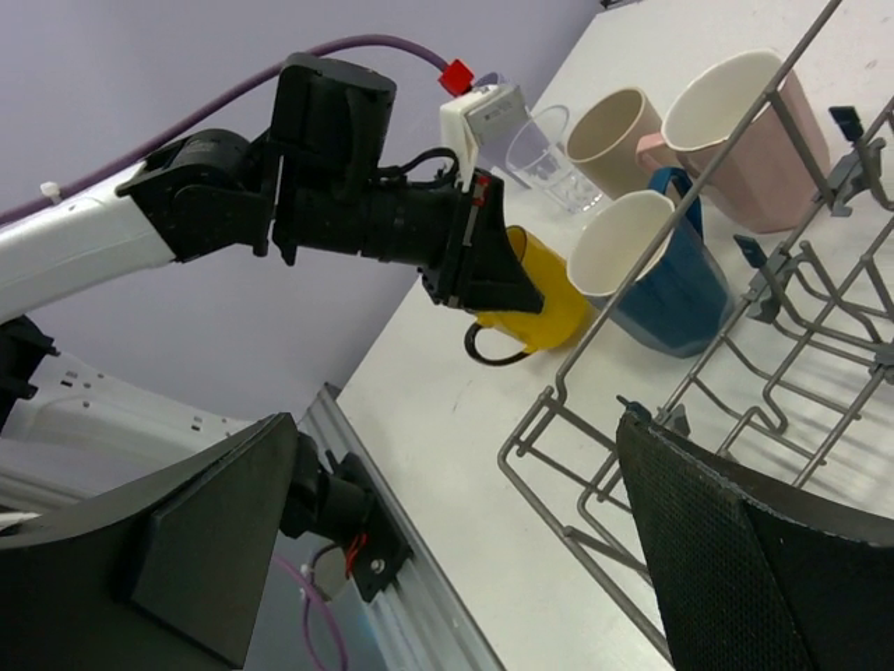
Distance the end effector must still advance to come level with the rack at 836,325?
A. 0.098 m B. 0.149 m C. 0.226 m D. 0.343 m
B
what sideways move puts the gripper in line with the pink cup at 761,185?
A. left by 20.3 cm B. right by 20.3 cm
B
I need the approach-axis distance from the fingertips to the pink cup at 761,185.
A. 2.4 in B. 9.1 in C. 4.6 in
B
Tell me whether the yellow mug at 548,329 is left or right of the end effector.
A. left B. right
B
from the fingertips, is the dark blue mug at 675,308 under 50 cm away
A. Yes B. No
A
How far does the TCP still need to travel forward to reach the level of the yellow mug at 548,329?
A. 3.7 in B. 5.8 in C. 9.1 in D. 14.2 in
C
